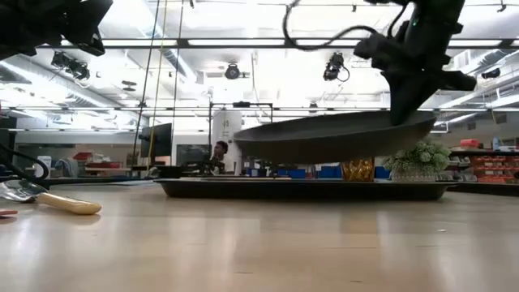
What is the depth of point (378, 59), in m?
0.42
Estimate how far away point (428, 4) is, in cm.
34.9
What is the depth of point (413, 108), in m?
0.38
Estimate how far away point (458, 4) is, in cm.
34.0
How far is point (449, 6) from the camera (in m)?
0.34
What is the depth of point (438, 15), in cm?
33.6
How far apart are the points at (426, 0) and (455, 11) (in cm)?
3.8
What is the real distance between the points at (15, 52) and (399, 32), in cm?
54.2
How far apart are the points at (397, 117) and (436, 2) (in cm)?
15.2
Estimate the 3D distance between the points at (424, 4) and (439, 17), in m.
0.03
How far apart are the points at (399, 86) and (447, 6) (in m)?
0.11
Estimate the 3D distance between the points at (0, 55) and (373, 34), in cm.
53.6
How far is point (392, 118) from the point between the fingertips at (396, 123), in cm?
0.9
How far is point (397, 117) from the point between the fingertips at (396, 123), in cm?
1.4
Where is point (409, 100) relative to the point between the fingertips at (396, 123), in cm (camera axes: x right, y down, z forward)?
0.5, -3.1, -2.6
